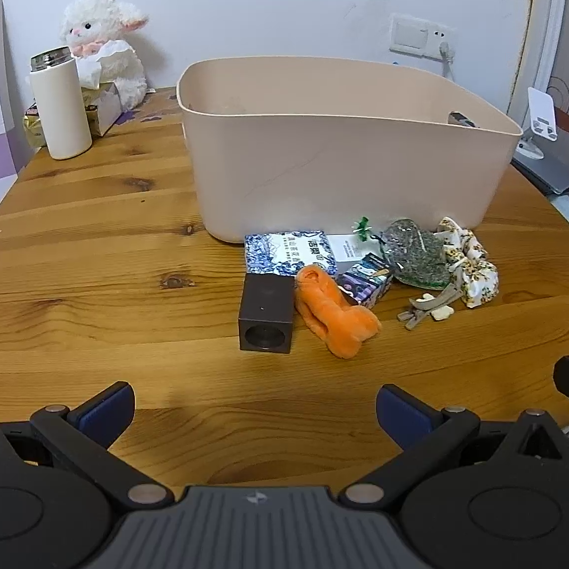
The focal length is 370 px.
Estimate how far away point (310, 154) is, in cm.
23.1
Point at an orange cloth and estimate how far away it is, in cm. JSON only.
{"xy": [343, 323], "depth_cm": 22.0}
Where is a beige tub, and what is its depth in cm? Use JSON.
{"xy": [296, 142], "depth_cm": 22.2}
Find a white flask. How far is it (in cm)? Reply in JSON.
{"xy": [53, 71], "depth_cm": 34.0}
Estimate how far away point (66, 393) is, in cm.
21.0
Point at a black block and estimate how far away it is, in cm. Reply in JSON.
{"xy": [268, 294], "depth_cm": 22.6}
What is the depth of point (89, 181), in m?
0.387
